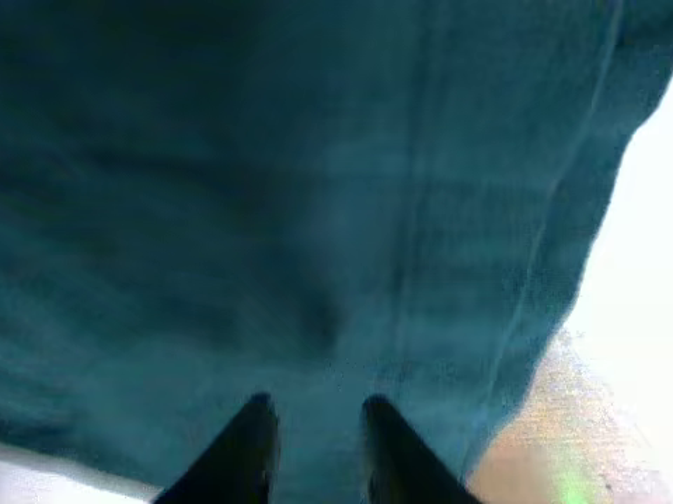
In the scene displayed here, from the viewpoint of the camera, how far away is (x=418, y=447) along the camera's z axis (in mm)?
68

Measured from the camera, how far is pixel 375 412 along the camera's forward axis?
84 millimetres

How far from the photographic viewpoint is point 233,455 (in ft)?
0.215

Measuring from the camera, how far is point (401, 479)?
0.061 metres

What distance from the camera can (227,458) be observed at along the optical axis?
0.064 meters
